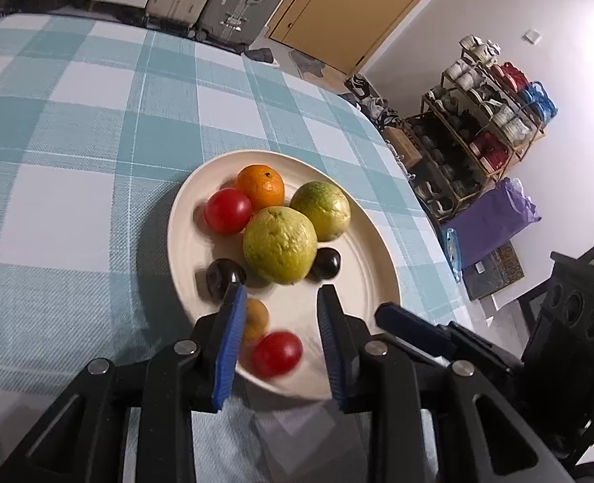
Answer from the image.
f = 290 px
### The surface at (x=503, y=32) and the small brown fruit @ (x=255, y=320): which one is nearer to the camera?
the small brown fruit @ (x=255, y=320)

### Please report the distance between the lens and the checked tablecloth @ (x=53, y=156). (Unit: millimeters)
148 mm

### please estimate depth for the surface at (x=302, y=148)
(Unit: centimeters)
32.7 cm

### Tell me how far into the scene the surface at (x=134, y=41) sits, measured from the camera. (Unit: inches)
10.1 in

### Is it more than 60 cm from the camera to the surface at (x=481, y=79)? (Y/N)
Y

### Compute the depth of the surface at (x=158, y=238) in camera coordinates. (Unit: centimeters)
17.6 cm

